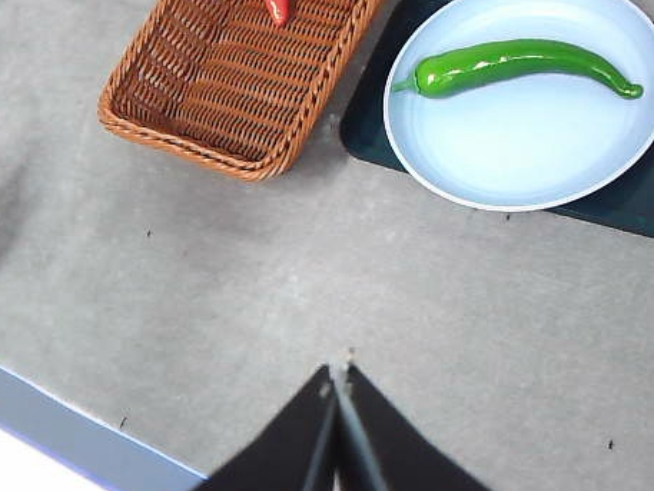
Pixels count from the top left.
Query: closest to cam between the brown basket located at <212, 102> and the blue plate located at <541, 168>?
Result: The blue plate
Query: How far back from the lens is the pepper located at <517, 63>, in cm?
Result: Approximately 47.9 cm
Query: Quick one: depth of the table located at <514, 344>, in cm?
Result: Approximately 43.2 cm
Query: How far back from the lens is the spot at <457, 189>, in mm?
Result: Approximately 472 mm
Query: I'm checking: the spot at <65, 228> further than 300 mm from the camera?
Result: Yes
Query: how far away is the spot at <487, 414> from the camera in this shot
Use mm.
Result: Approximately 421 mm
